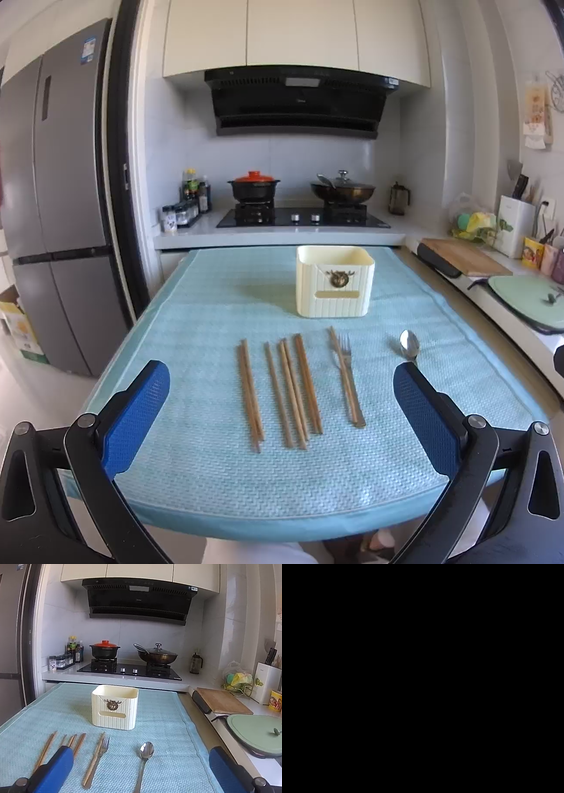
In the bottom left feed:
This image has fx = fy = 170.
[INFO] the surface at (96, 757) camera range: 16 in.
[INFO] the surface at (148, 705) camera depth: 32 in.
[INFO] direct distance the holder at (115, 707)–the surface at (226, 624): 39 in.
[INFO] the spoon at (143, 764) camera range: 16 in.
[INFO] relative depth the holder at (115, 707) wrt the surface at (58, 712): -3 in.
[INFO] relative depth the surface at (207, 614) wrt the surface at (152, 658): 7 in.
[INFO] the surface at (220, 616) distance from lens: 43 in.
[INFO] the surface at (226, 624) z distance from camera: 40 in.
